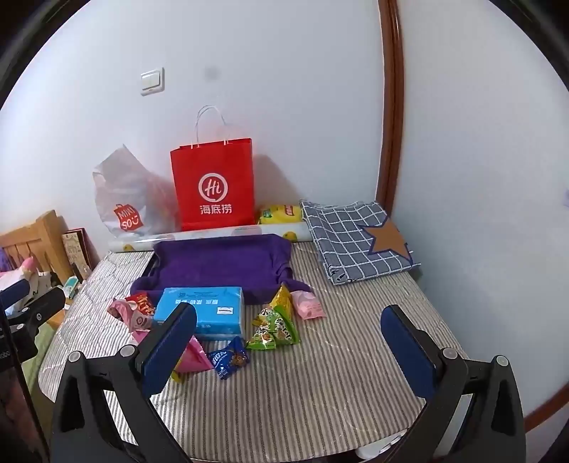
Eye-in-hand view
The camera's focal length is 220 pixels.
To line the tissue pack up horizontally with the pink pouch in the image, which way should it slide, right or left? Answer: right
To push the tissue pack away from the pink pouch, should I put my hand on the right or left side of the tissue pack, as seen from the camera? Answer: right
